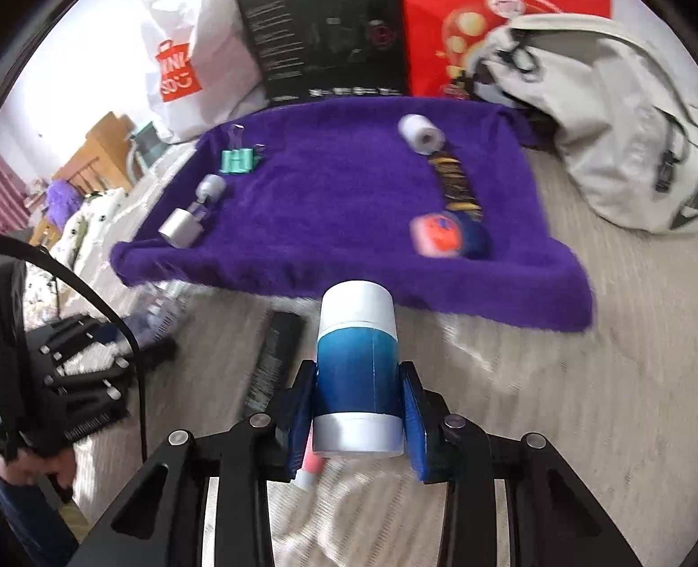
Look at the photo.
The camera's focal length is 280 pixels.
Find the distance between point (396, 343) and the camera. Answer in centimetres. 11.4cm
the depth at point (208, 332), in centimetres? 17.5cm
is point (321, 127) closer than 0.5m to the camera Yes
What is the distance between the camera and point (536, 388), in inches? 4.7in
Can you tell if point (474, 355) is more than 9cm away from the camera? Yes
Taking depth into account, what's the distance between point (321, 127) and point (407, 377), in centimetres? 27.1cm
